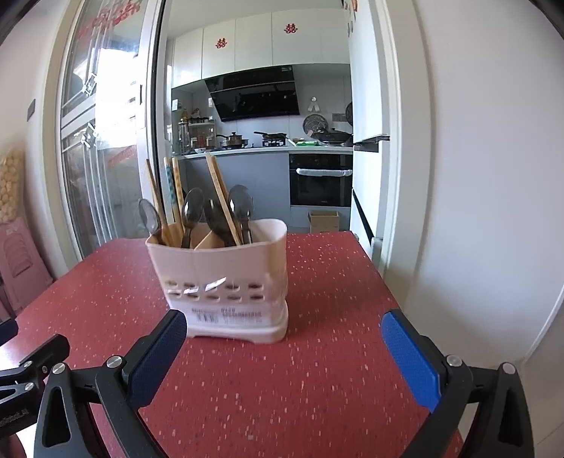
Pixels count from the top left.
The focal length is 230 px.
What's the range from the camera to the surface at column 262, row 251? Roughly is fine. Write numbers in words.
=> twenty-one centimetres
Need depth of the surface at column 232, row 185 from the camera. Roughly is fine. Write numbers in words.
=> two hundred seven centimetres
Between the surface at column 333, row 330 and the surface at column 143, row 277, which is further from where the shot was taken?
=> the surface at column 143, row 277
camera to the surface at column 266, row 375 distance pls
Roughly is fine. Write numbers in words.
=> twenty-one centimetres
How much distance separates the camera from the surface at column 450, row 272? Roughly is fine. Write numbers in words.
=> forty-three centimetres
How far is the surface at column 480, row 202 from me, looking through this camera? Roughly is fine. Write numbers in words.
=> thirty-six centimetres
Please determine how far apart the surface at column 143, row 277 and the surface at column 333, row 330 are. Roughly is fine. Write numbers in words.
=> thirty-seven centimetres
